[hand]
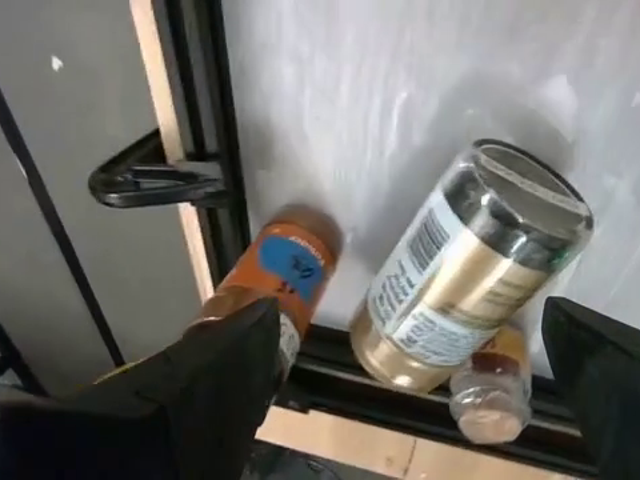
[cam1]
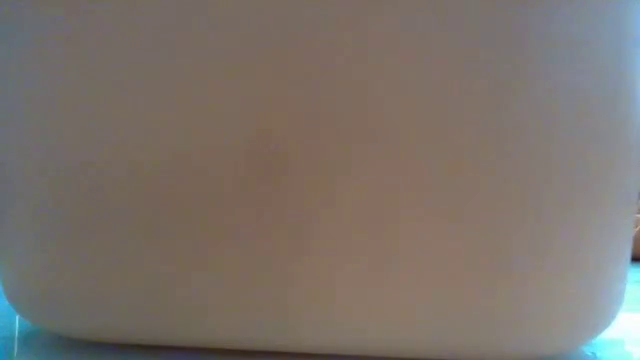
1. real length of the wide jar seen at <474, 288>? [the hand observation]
0.118 m
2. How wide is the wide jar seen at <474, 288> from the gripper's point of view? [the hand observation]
0.053 m
